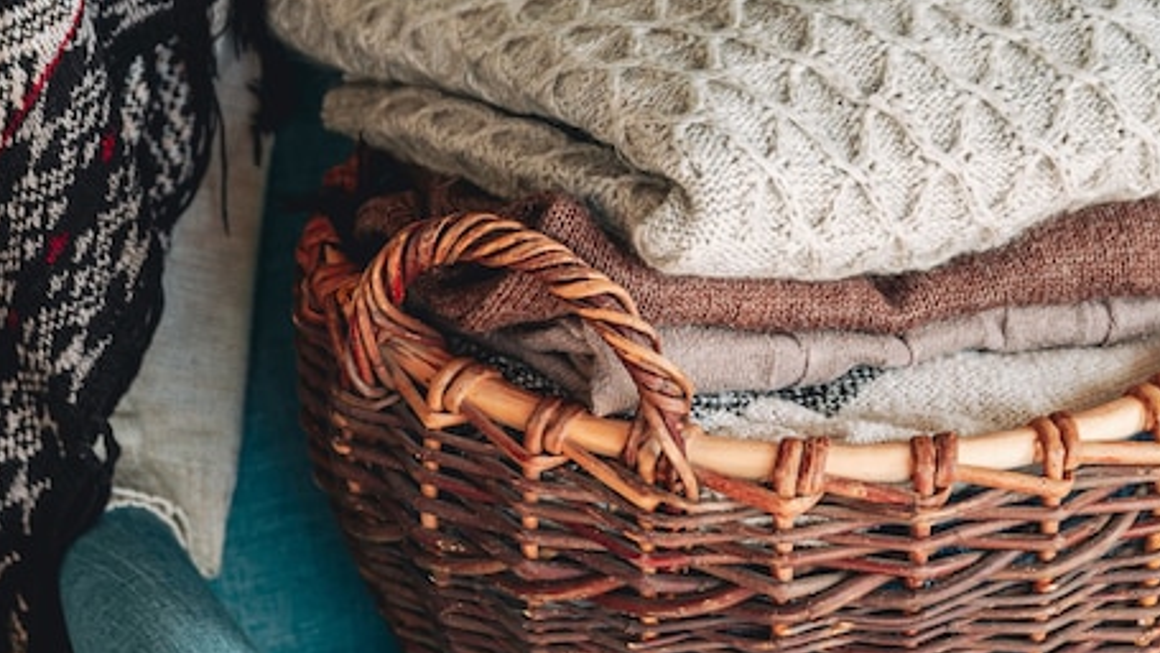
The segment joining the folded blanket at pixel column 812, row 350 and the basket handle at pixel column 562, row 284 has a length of 13 cm.
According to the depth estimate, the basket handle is 104 cm from the camera.
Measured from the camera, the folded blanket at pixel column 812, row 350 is 110 cm away.
